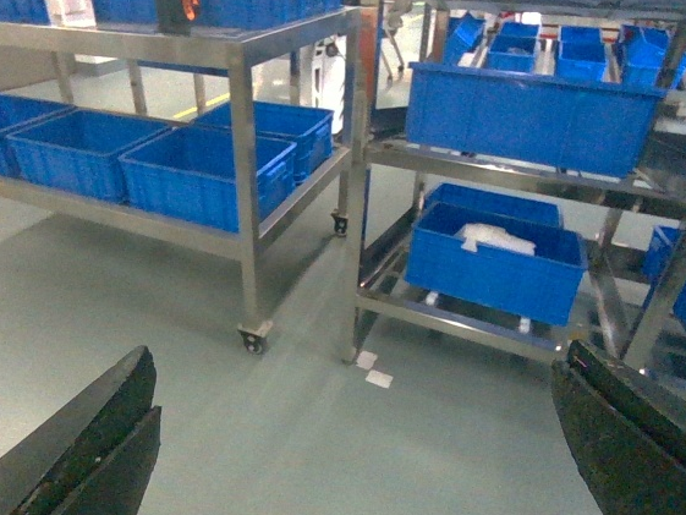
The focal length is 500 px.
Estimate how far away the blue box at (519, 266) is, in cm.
116.2
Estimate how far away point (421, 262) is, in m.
1.305
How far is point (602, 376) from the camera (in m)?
0.088
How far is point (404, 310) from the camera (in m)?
1.264
